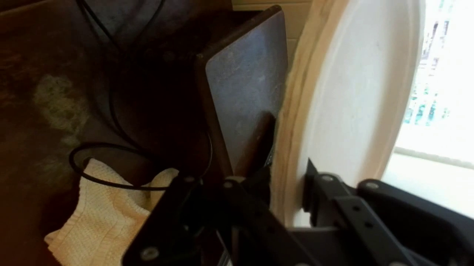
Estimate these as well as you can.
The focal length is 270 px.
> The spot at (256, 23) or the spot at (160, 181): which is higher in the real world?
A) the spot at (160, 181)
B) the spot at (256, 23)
B
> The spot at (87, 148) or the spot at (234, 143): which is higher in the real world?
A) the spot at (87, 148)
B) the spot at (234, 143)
B
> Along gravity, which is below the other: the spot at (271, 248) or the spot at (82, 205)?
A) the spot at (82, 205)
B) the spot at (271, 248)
A
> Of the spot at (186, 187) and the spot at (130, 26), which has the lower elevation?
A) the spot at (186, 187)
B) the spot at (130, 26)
B
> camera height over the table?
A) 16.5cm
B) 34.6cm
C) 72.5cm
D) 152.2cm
B
